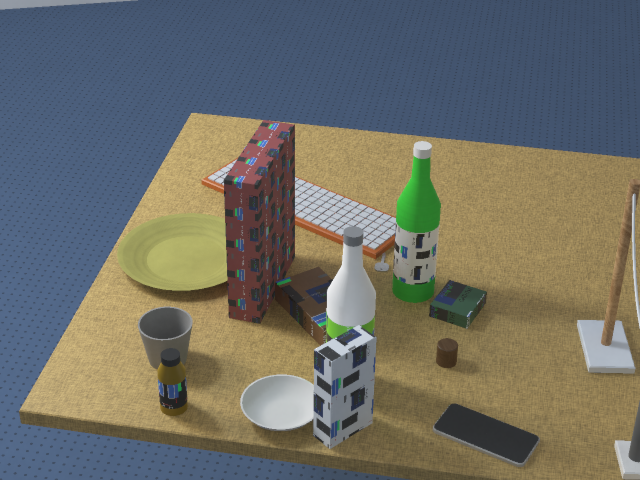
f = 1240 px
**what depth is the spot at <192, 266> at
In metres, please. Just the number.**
2.29

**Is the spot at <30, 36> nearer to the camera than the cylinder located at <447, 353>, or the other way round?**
cylinder located at <447, 353>

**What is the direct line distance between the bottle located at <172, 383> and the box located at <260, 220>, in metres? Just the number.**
0.31

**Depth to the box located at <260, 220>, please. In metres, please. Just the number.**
2.05

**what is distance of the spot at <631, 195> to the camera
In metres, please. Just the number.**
1.93

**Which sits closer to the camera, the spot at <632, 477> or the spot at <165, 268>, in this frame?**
spot at <632, 477>

